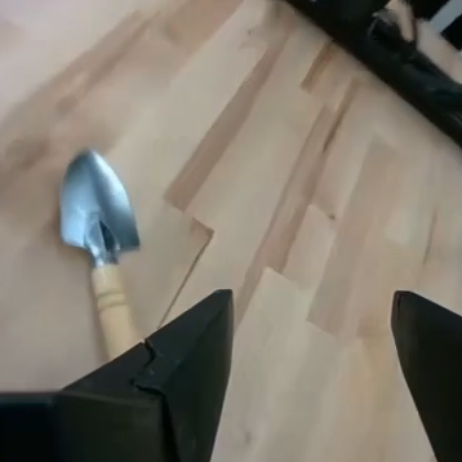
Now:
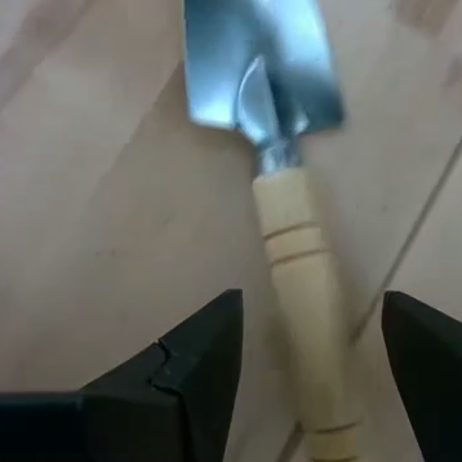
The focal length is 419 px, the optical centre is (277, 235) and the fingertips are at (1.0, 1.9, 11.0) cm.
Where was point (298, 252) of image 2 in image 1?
[114, 303]
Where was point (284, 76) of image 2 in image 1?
[113, 224]
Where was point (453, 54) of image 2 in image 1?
[191, 217]
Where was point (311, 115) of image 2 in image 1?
[122, 242]
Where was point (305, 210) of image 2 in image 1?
[117, 285]
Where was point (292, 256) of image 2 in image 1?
[111, 304]
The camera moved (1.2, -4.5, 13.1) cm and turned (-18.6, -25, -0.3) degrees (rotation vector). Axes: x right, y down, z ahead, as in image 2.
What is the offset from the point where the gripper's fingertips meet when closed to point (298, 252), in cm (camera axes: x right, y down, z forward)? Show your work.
In image 1: (114, 303)
Lens distortion: small
With the camera's turn undone = (114, 303) rotated by (18.6, 25, 0.3) degrees = (306, 163)
Shift in y = 163 - 252 = -89 px
Pixels from centre = 163 - 235 = -72 px
Depth = (focal length × move down - pixels from centre × move ahead) / shift = (419 × (-4.5) - (-72) × 13.1) / (-89) = (-1885.5 - (-943.2)) / (-89) = -942.3 / (-89) = 10.6 cm
Right of the camera = (x - centre x) × depth / focal length = (298 - 277) × 10.6 / 419 = 0.5 cm
Down from the camera = (y - centre y) × depth / focal length = (252 - 235) × 10.6 / 419 = 0.4 cm
Offset = (right, down, depth) - fingertips = (0.5, 0.4, 10.6) - (1.0, 1.9, 11.0) = (-0.5, -1.5, -0.4) cm
Would closing now pinch that exact spot? maybe
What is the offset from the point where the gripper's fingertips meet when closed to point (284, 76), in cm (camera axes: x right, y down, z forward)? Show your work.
In image 1: (113, 224)
Lens distortion: small, but the shift is too small to rely on once the turn is undone
Estimated depth ≈ 11.6 cm
Right of the camera = (x - centre x) × depth / focal length = (284 - 277) × 11.6 / 419 = 0.2 cm
Down from the camera = (y - centre y) × depth / focal length = (76 - 235) × 11.6 / 419 = -4.4 cm
Offset = (right, down, depth) - fingertips = (0.2, -4.4, 11.6) - (1.0, 1.9, 11.0) = (-0.8, -6.3, 0.6) cm
Would closing now pinch that exact spot? no
